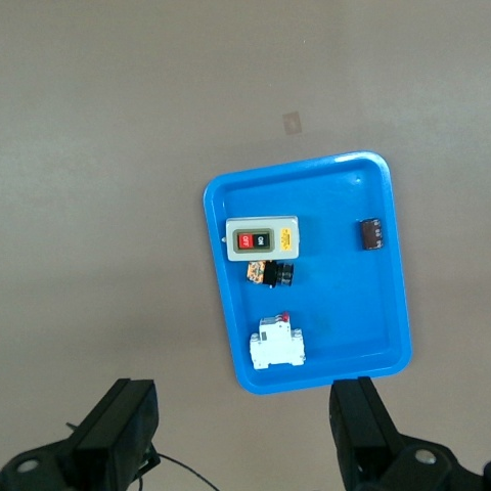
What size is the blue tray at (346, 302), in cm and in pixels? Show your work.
Real span ≈ 33.0 cm
Edges: (292, 163), (327, 384)
Apparent span = √((327 - 292)² + (384 - 163)²) = 224 px
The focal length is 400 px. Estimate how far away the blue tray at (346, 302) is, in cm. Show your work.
Depth = focal length × real span / apparent span = 400 × 33.0 / 224 = 58.9 cm
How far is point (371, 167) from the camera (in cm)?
55.9
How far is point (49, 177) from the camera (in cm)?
58.6
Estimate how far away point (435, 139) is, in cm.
56.7
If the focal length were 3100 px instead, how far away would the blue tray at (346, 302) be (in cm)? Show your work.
Depth = focal length × real span / apparent span = 3100 × 33.0 / 224 = 456.7 cm
